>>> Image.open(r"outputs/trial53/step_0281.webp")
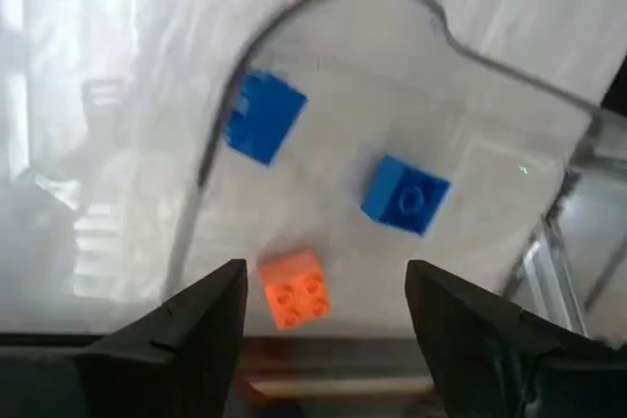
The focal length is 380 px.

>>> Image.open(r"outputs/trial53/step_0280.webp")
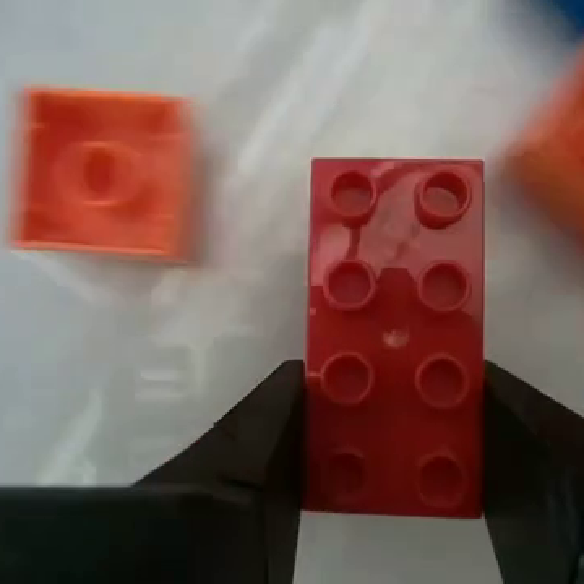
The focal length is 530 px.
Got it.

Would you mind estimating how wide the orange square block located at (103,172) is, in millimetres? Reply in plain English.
The orange square block located at (103,172): about 33 mm.

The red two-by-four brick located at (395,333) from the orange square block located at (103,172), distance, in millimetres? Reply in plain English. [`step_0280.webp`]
About 65 mm, straight-line.

